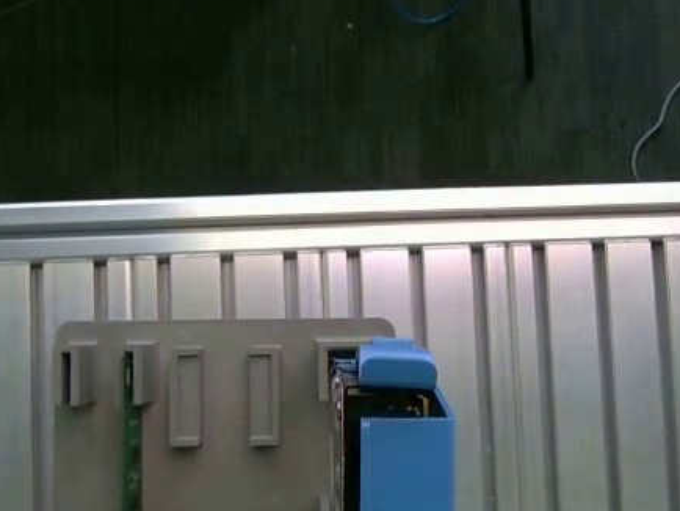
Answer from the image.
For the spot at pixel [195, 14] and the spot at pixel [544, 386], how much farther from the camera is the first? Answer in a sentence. I'd say 88.8 centimetres.
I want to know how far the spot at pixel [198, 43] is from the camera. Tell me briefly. 126.9 centimetres, roughly.
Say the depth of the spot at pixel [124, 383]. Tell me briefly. Looks like 34.7 centimetres.
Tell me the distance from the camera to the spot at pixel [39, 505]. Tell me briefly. 36.7 centimetres.
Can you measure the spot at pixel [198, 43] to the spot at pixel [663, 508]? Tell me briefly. About 117.0 centimetres, straight-line.
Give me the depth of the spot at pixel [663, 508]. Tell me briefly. Somewhere near 37.7 centimetres.
